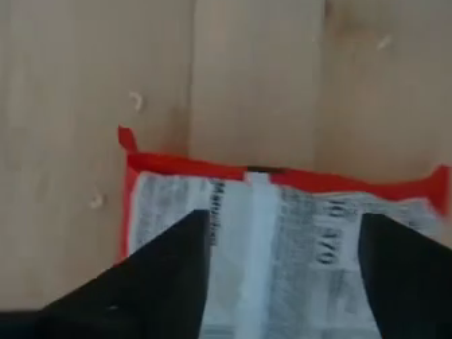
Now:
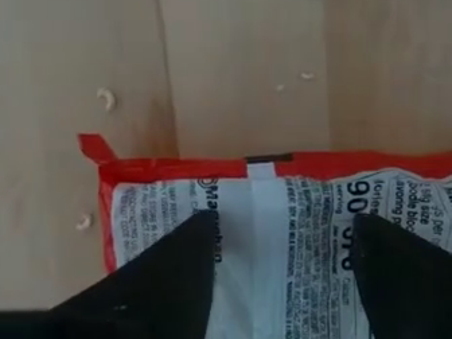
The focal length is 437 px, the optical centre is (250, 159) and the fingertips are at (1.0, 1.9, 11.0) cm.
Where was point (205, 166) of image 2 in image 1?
[214, 167]
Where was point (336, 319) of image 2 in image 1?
[308, 300]
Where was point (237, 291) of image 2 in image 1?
[229, 265]
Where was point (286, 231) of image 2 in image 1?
[277, 225]
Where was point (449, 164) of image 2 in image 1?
[402, 192]
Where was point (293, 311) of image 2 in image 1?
[276, 289]
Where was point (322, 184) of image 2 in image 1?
[307, 195]
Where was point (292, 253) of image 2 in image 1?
[280, 243]
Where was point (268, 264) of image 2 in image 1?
[258, 249]
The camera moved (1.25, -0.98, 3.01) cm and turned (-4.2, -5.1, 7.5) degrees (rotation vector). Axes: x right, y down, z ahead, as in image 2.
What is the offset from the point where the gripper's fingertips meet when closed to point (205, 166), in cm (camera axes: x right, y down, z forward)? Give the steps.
Same point in image 1: (214, 167)
Lens distortion: small
Without the rotation = (214, 167) rotated by (4.2, 5.1, -7.5) degrees = (252, 137)
Disparity in x = 252 - 205 = 47 px
Pixels from centre = 252 - 250 = 2 px
Depth = (focal length · move right - pixels from centre · move ahead) / disparity = (437 · 1.25 - 2 · 3.01) / 47 = (546.25 - 6.02) / 47 = 540.23 / 47 = 11.5 cm
Right of the camera = (x - centre x) · depth / focal length = (205 - 250) · 11.5 / 437 = -1.2 cm
Down from the camera = (y - centre y) · depth / focal length = (166 - 159) · 11.5 / 437 = 0.2 cm
From the fingertips = (right, down, depth) - fingertips = (-1.2, 0.2, 11.5) - (1.0, 1.9, 11.0) = (-2.2, -1.7, 0.5) cm
Between the fingers? maybe
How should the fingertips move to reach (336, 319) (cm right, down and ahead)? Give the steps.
Same point in image 1: (308, 300)
Lens distortion: small
Without the rotation = (308, 300) rotated by (4.2, 5.1, -7.5) degrees = (362, 256)
Disparity in y = 256 - 319 = -63 px
Pixels from centre = 256 - 159 = 97 px
Depth = (focal length · move down - pixels from centre · move ahead) / disparity = (437 · (-0.98) - 97 · 3.01) / (-63) = (-428.26 - 291.97) / (-63) = -720.23 / (-63) = 11.4 cm
Right of the camera = (x - centre x) · depth / focal length = (336 - 250) · 11.4 / 437 = 2.2 cm
Down from the camera = (y - centre y) · depth / focal length = (319 - 159) · 11.4 / 437 = 4.2 cm
From the fingertips = (right, down, depth) - fingertips = (2.2, 4.2, 11.4) - (1.0, 1.9, 11.0) = (1.2, 2.3, 0.4) cm
Between the fingers? no
